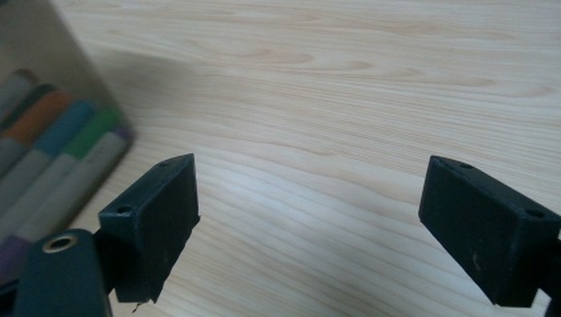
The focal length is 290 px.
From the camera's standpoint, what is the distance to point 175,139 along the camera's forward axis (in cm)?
21.5

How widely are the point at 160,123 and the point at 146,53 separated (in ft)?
0.376

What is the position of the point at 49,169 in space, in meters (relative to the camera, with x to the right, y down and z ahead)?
(-0.145, 0.007, 0.180)

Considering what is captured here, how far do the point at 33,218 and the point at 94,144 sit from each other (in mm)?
57

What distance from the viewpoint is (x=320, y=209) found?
0.164 metres

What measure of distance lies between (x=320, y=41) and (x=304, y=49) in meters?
0.017

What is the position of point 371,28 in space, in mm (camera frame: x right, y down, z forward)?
(83, -119, 261)

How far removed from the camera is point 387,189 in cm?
16.4

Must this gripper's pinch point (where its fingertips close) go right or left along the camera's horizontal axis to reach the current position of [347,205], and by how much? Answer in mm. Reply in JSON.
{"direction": "right", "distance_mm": 29}

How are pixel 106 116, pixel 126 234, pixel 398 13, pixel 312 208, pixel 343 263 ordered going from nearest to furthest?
pixel 126 234
pixel 343 263
pixel 312 208
pixel 106 116
pixel 398 13

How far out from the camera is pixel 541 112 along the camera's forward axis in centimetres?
17.9

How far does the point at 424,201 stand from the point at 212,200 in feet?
0.406

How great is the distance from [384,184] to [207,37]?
0.234 meters

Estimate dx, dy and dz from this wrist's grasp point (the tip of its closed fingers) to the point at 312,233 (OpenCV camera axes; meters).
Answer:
(0.009, 0.034, 0.044)

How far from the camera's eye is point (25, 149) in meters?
0.174

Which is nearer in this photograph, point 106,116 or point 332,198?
point 332,198

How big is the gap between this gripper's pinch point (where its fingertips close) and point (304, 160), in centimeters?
7.4

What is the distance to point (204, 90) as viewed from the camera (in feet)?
0.803

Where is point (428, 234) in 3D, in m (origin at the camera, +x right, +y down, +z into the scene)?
(0.076, 0.039, 0.146)

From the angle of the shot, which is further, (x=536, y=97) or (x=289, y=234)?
(x=536, y=97)

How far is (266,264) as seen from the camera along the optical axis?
0.150 m

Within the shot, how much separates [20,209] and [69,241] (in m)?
0.154

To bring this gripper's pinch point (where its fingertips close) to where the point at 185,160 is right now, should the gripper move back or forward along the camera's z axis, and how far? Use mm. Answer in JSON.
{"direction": "back", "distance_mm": 23}

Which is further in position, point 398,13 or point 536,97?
point 398,13

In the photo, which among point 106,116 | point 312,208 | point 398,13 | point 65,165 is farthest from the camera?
point 398,13

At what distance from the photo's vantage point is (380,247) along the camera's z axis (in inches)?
5.74

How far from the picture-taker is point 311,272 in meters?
0.144
